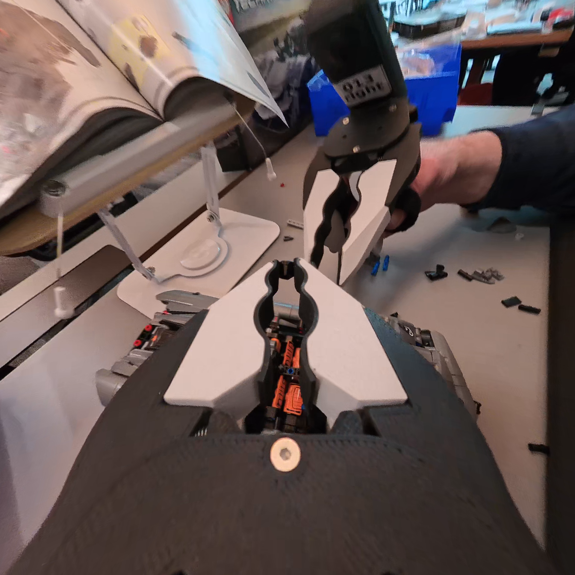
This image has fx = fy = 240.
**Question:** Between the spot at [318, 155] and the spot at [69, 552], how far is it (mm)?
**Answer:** 259

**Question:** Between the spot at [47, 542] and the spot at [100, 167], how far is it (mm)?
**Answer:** 223

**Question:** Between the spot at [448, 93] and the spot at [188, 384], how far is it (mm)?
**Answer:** 616

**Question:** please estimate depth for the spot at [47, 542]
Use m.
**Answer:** 0.042

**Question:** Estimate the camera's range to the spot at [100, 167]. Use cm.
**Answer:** 18.5

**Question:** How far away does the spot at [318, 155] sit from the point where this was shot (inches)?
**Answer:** 8.9

